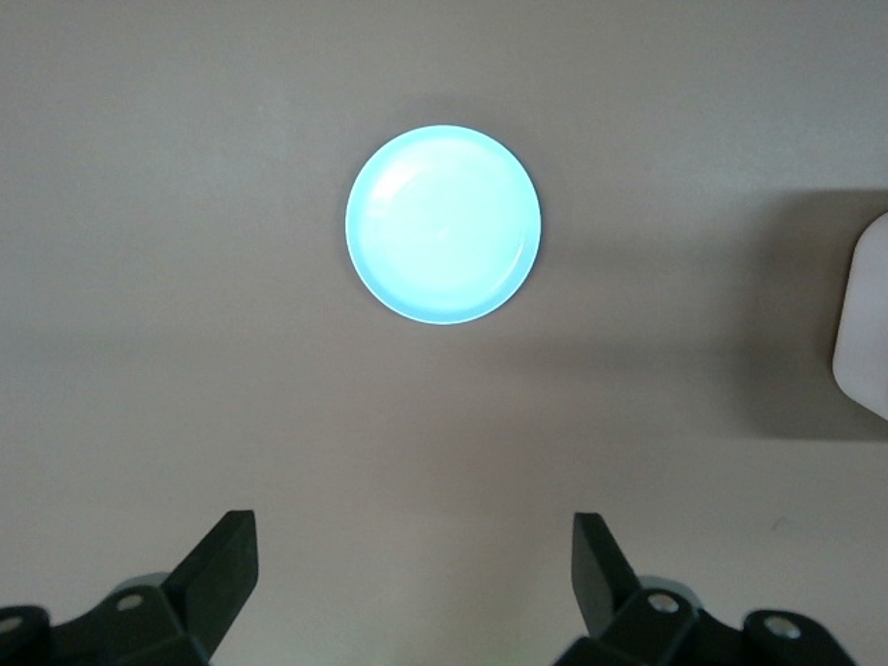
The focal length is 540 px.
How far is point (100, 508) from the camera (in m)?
0.614
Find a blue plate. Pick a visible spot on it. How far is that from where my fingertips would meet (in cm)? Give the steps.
Where the fingertips would meet: pixel (414, 542), depth ≈ 16.4 cm
Blue plate: pixel (441, 214), depth ≈ 51.9 cm
Ahead = object depth - fingertip depth = 51.9 - 16.4 = 35.5 cm
Right of the fingertips ≈ 0.4 cm
Down from the fingertips ≈ -18.2 cm
Straight-line distance = √(ahead² + right² + down²) = √(35.5² + 0.4² + (-18.2)²) = 39.9 cm
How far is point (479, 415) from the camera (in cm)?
57.6
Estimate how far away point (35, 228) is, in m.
0.538
